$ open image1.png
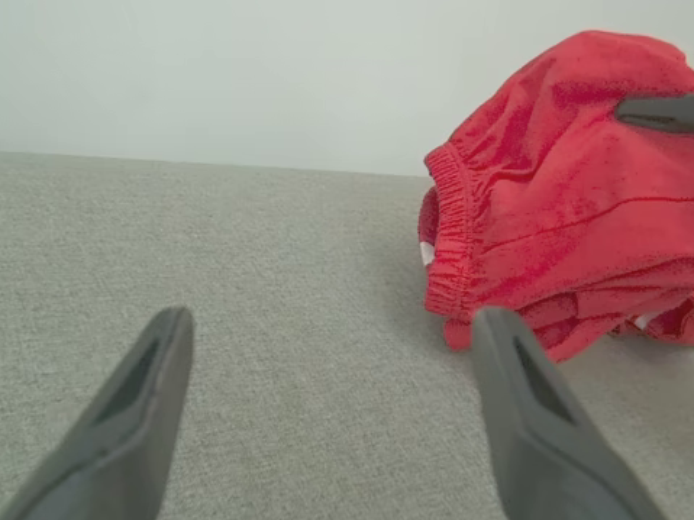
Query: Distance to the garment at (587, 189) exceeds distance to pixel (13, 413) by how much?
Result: 0.09 metres
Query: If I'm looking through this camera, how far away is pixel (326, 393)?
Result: 0.28 metres
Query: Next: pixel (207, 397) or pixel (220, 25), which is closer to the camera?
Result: pixel (207, 397)
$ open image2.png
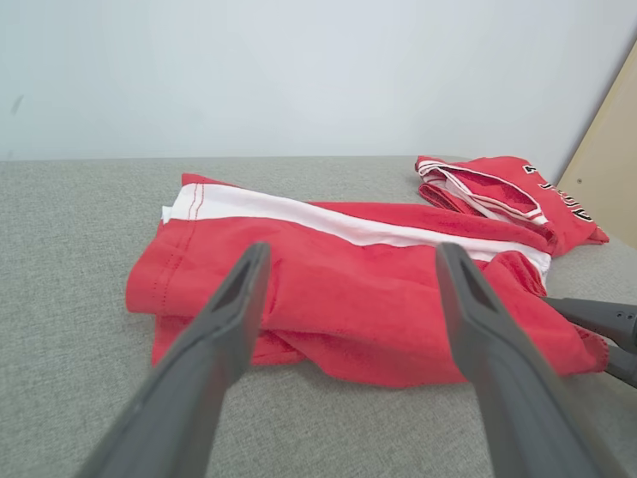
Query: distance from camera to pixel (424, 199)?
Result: 0.43 metres
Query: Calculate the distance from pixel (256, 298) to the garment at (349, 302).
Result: 0.12 metres
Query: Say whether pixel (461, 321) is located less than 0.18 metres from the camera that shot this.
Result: yes
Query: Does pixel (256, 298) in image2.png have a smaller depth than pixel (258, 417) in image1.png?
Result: yes
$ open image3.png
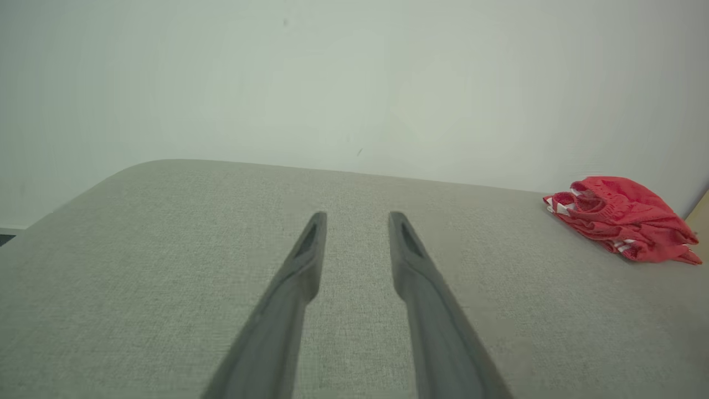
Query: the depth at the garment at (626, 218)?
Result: 0.37 metres
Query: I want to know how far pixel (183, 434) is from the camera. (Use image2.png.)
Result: 0.06 metres
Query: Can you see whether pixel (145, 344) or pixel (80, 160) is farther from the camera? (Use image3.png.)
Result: pixel (80, 160)
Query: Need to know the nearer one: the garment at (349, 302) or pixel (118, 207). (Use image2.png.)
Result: the garment at (349, 302)
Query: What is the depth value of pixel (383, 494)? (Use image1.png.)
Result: 0.25 metres
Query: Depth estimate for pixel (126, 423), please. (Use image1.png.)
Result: 0.08 metres
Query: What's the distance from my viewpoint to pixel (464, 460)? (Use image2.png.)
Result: 0.20 metres
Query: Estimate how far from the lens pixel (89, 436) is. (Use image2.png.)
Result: 0.17 metres
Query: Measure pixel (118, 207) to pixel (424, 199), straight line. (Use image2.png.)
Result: 0.29 metres
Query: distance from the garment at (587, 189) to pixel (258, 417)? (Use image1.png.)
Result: 0.18 metres
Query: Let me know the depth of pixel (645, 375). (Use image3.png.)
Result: 0.23 metres
